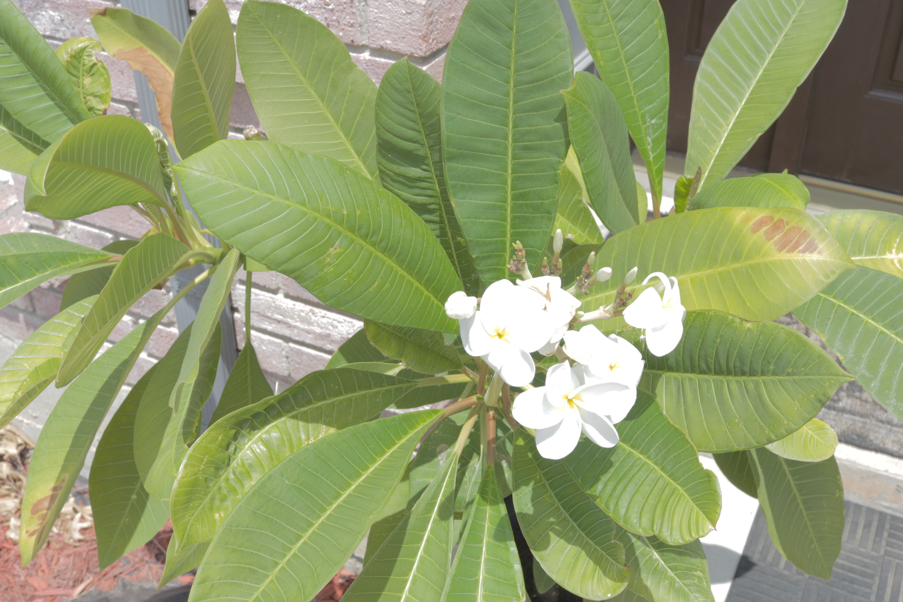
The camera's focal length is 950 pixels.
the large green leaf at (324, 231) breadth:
8.0 cm.
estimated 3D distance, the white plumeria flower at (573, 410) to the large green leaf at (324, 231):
19.5 cm.
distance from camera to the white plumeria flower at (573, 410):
58.7 cm.
